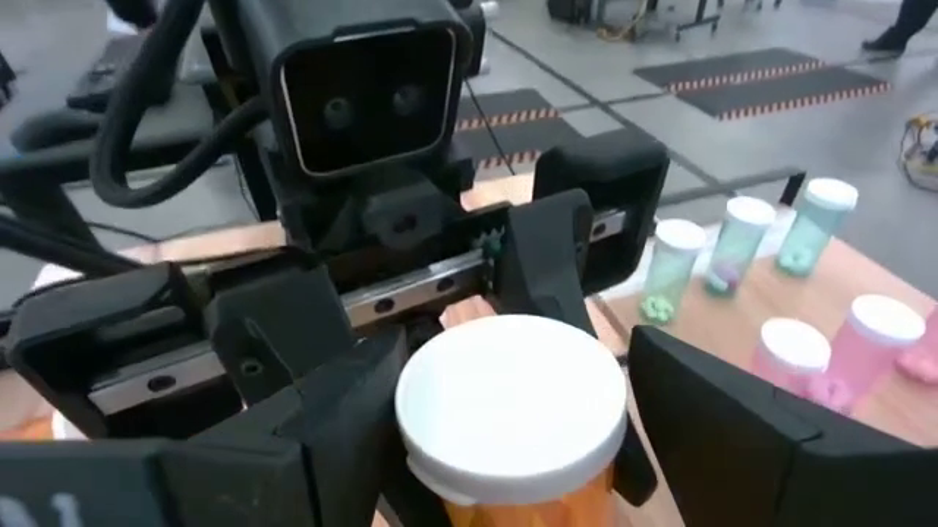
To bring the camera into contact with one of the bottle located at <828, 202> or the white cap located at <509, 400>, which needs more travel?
the bottle
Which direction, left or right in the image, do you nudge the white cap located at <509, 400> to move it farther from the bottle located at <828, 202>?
left
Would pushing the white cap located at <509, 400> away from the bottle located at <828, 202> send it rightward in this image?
no
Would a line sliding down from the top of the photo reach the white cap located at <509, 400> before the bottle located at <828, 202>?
no
